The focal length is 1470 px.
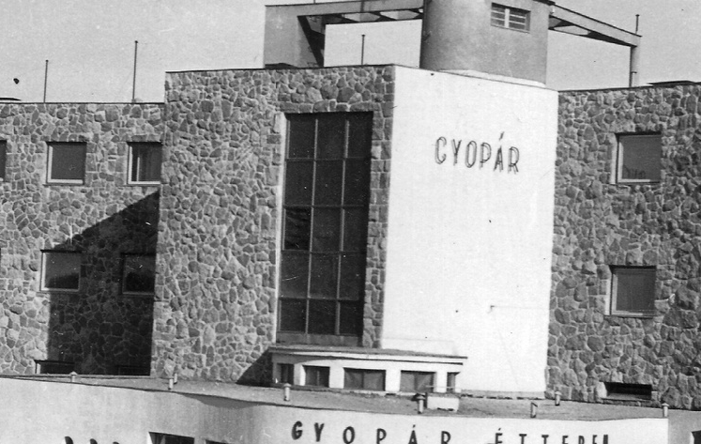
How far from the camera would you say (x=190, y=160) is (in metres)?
32.5

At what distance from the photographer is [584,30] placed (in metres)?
38.0

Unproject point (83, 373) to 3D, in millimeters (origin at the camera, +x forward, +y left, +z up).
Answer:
(38947, 7122, -4023)

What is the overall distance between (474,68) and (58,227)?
12.5 meters

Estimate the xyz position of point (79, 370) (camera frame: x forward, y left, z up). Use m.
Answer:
(38.70, 7.18, -3.92)

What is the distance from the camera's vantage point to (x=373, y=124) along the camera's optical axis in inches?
1195

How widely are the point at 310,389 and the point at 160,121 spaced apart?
12.9m

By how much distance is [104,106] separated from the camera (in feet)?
129

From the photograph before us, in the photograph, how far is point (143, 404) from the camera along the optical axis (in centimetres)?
2672

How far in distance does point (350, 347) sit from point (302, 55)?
10.4 m

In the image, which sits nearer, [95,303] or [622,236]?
[622,236]

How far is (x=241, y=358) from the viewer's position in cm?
3132

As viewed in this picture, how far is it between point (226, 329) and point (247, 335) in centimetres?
57

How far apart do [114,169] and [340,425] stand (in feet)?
57.8

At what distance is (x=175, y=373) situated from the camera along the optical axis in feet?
106

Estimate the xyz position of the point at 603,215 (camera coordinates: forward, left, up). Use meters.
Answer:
(33.11, -5.72, 0.15)

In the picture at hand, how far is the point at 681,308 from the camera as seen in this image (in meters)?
31.8

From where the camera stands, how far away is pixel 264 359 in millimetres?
31126

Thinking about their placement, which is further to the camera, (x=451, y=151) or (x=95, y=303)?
(x=95, y=303)

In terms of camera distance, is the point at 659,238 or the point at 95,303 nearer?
the point at 659,238

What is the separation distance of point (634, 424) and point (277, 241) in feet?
30.8
